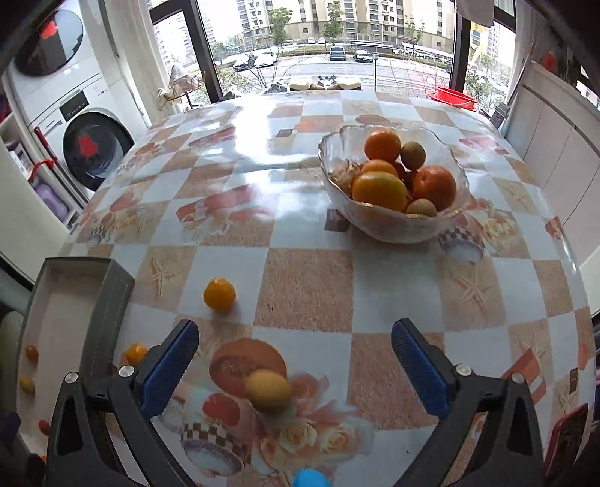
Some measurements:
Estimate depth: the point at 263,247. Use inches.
It's about 7.3 inches away.
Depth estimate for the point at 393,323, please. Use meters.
Close to 0.139 meters.
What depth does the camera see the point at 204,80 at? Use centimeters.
Looks like 115.4 centimeters.
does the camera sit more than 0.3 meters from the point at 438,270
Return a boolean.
false
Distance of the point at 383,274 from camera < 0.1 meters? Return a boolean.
false
